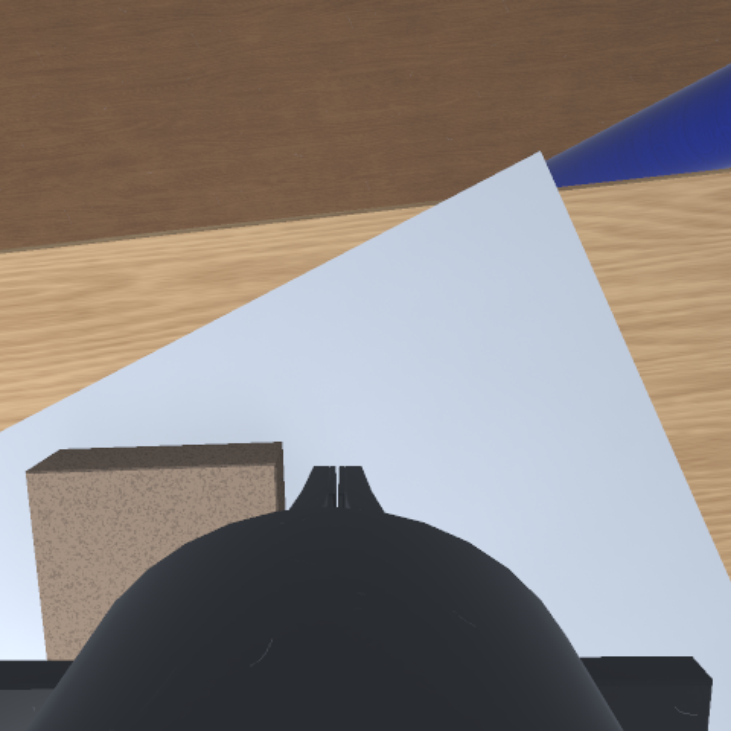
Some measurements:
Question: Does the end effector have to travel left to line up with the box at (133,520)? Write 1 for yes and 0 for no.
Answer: 1

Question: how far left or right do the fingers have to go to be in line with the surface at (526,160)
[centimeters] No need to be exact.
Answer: For the surface at (526,160): 8 centimeters right.

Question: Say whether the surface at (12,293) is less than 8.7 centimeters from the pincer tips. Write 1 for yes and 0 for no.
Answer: 0

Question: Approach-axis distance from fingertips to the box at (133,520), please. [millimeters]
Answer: About 76 millimeters, forward only.

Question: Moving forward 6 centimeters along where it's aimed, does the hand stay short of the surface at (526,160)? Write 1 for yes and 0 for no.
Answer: 1

